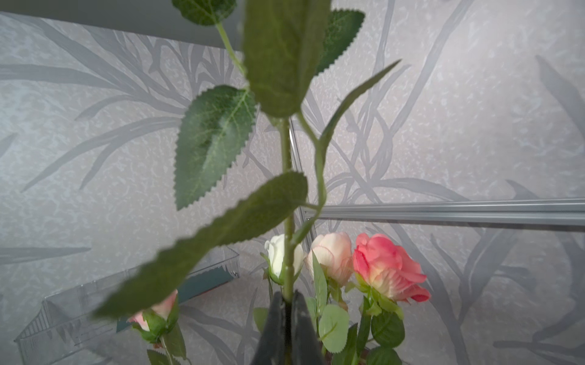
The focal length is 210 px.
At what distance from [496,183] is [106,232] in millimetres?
776

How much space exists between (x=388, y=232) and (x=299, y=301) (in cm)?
52.1

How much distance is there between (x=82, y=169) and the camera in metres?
0.44

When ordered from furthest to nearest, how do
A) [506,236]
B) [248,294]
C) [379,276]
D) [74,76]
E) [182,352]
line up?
[248,294], [74,76], [506,236], [182,352], [379,276]

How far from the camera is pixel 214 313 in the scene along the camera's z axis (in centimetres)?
56.6

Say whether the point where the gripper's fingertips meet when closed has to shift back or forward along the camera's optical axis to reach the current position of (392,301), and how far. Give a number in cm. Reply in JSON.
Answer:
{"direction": "forward", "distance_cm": 11.4}

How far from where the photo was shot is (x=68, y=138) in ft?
1.43

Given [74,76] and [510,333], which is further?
[74,76]

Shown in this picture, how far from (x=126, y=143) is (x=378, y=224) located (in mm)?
659

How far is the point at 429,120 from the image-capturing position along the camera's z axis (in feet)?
1.35

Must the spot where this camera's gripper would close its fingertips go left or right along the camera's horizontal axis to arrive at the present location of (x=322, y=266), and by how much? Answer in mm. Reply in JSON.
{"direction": "right", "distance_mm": 44}

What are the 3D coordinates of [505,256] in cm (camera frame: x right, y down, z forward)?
(39.0, 11.9, 36.2)

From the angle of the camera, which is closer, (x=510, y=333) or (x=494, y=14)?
(x=494, y=14)

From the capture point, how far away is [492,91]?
1.105ft

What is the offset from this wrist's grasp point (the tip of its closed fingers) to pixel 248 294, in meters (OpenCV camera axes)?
(-0.110, 0.263, 0.530)

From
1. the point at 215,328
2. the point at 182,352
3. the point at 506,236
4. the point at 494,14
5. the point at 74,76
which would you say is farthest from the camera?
the point at 215,328

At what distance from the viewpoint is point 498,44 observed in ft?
1.06

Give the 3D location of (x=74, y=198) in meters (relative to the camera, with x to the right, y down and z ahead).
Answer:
(-0.443, 0.028, 0.433)

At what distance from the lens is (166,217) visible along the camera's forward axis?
0.52m

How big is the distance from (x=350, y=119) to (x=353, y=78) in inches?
3.71

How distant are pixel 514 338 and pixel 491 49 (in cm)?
47.4

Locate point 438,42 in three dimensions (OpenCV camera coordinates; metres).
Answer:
(0.283, -0.244, 0.378)

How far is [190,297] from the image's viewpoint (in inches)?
16.97

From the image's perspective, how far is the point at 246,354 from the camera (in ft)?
1.97

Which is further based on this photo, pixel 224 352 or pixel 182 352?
pixel 224 352

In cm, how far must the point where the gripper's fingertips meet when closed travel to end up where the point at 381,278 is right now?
15.4

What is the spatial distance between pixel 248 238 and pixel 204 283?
484mm
